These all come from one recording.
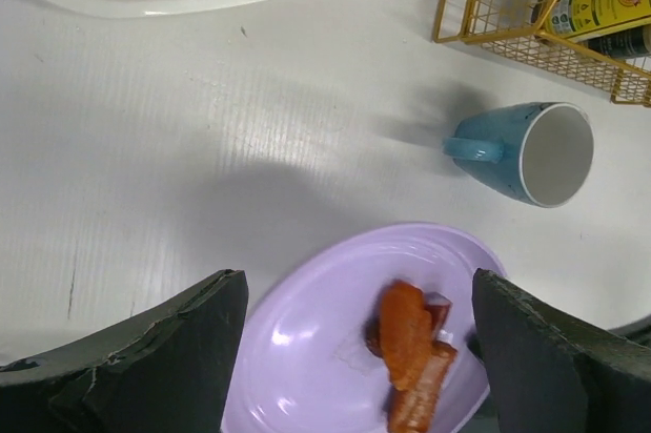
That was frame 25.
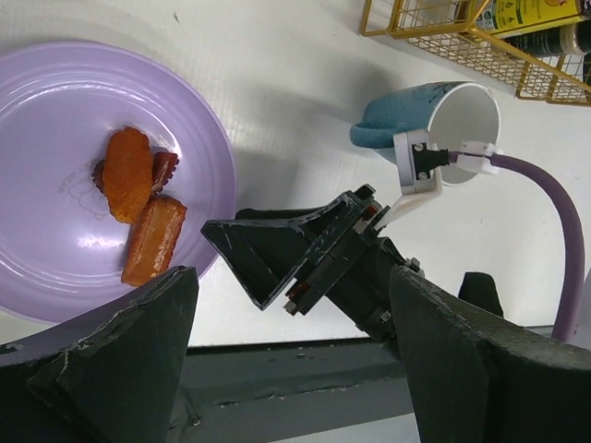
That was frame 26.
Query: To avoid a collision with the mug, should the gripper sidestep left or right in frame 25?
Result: left
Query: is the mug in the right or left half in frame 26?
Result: right
